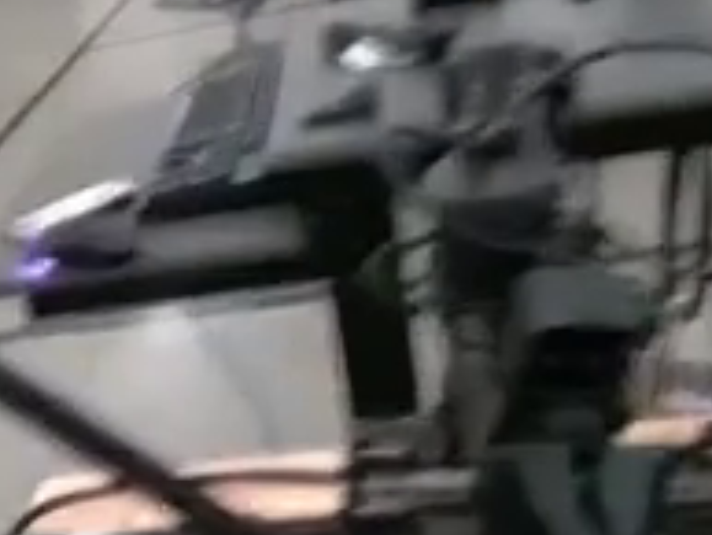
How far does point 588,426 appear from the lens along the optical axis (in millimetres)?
515

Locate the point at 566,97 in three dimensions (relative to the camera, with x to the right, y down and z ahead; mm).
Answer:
(130, -107, 832)

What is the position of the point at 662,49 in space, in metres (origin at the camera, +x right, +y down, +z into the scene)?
(0.274, -0.196, 1.210)

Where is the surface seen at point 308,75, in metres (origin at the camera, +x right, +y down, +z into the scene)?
(-0.056, -0.196, 1.284)

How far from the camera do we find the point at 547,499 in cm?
48.3

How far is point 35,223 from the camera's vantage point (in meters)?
1.202

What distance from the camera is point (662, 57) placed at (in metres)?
1.186

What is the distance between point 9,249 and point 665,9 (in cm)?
71.2

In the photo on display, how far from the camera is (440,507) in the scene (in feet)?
1.758

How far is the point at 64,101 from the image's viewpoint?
467.7 cm

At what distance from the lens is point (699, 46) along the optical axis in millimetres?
1202

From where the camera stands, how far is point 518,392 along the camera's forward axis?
1.693 feet

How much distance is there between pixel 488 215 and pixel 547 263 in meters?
0.033

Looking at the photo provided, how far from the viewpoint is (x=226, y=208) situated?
1205 mm
